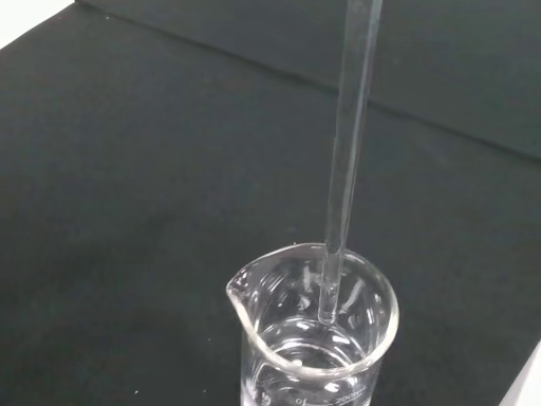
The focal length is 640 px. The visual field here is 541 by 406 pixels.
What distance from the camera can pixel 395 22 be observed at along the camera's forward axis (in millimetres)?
626

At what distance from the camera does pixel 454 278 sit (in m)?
0.41

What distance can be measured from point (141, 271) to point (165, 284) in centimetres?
1.9

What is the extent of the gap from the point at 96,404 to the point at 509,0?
1.843 feet

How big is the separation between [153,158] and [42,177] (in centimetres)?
7.8

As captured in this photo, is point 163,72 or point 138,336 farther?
point 163,72

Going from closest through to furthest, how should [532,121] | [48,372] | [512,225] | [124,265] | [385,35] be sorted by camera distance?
[48,372], [124,265], [512,225], [532,121], [385,35]

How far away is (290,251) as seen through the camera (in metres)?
0.30

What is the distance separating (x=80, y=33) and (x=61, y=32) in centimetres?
1.7

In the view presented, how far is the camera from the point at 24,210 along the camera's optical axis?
43.7 cm

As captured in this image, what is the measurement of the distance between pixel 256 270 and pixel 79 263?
0.521 ft

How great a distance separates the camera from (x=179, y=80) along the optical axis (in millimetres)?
547

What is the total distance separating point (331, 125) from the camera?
514 millimetres

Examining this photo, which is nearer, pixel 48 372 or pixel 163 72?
pixel 48 372

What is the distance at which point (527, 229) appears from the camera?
44.4 centimetres

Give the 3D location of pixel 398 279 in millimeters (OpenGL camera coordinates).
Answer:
(81, -49, -410)

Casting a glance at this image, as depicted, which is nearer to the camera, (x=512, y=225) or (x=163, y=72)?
(x=512, y=225)

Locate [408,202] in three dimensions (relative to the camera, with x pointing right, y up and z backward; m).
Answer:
(0.098, 0.000, -0.457)

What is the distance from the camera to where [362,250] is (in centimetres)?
42.6

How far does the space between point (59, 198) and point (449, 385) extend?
0.915 feet

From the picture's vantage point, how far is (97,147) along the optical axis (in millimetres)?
485

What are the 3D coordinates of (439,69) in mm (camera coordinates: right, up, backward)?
(150, 119, -574)

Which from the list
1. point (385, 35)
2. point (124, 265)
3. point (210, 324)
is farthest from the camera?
point (385, 35)
